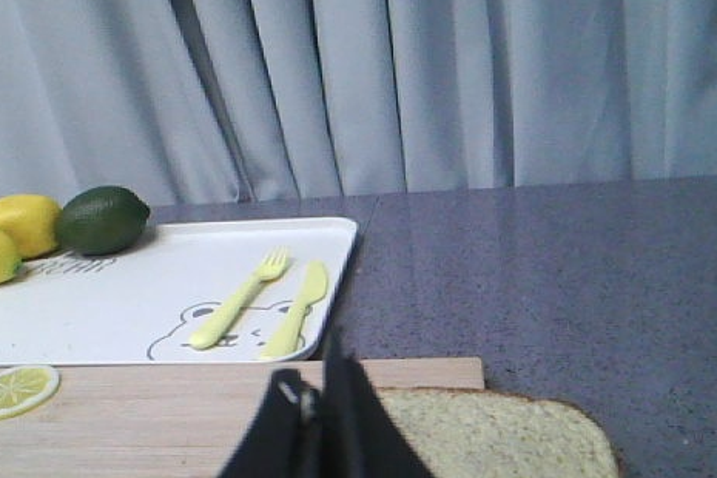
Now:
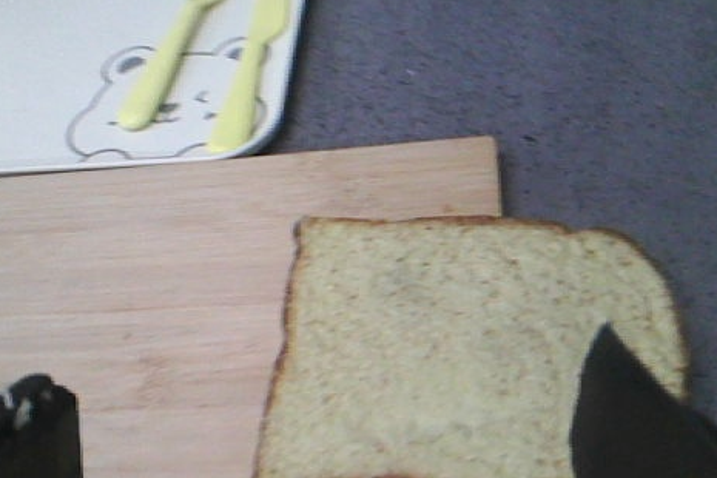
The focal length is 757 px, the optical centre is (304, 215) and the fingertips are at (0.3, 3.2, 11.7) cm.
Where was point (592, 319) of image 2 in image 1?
[549, 450]
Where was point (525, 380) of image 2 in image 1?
out of view
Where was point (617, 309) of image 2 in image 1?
[568, 446]
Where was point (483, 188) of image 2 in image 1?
[471, 384]
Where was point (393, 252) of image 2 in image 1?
[399, 405]
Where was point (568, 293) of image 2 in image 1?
[531, 435]
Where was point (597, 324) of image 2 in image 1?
[553, 453]
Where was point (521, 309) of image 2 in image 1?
[496, 441]
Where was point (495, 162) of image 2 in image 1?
[481, 373]
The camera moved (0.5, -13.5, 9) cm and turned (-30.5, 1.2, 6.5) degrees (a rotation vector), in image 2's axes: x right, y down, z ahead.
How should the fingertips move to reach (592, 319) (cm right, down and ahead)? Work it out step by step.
In image 1: (549, 450)
Lens distortion: small
Without the rotation = (549, 450) rotated by (30.5, -1.2, -6.5) degrees = (530, 9)
Parallax in y = 9 − 319 = -310 px
Pixels from centre = 9 − 215 = -206 px
Depth = (focal length × move down − pixels from centre × move ahead) / parallax = (757 × (-13.5) − (-206) × 9) / (-310) = (-10219.5 − (-1854)) / (-310) = -8365.5 / (-310) = 27.0 cm
Right of the camera = (x − centre x) × depth / focal length = (592 − 304) × 27.0 / 757 = 10.3 cm
Down from the camera = (y − centre y) × depth / focal length = (319 − 215) × 27.0 / 757 = 3.7 cm
Offset = (right, down, depth) − fingertips = (10.3, 3.7, 27.0) − (0.3, 3.2, 11.7) = (10.0, 0.5, 15.3) cm
Between the fingers? no
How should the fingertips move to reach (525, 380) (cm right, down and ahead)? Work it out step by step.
In image 1: out of view, so can't triangulate
Estimated depth ≈ 26.0 cm
Right of the camera = (x − centre x) × depth / focal length = (525 − 304) × 26.0 / 757 = 7.6 cm
Down from the camera = (y − centre y) × depth / focal length = (380 − 215) × 26.0 / 757 = 5.7 cm
Offset = (right, down, depth) − fingertips = (7.6, 5.7, 26.0) − (0.3, 3.2, 11.7) = (7.3, 2.5, 14.3) cm
Between the fingers? no
